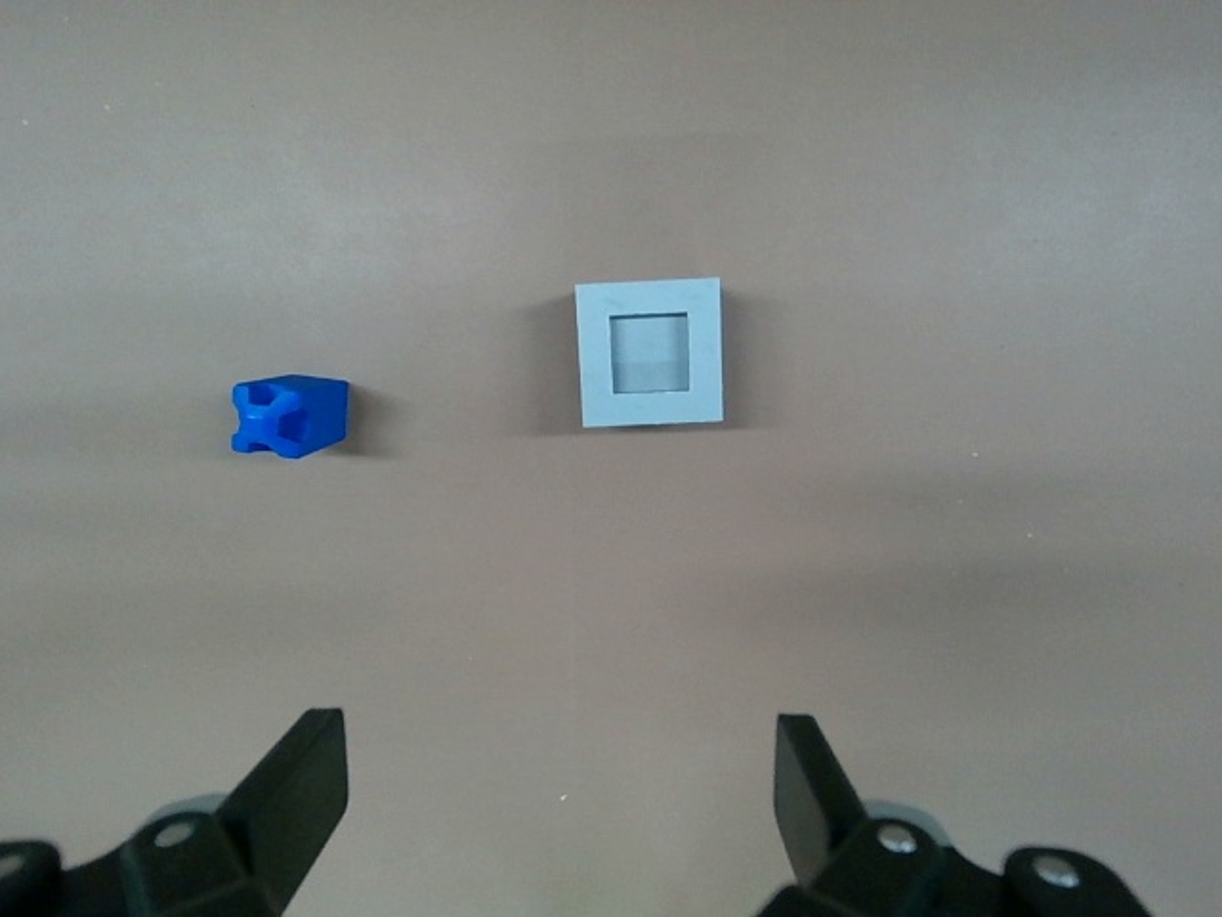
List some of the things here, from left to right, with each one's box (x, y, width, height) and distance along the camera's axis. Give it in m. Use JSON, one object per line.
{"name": "blue plastic block", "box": [231, 374, 118, 84], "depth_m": 0.473}
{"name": "blue plastic block", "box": [575, 277, 149, 151], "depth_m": 0.468}

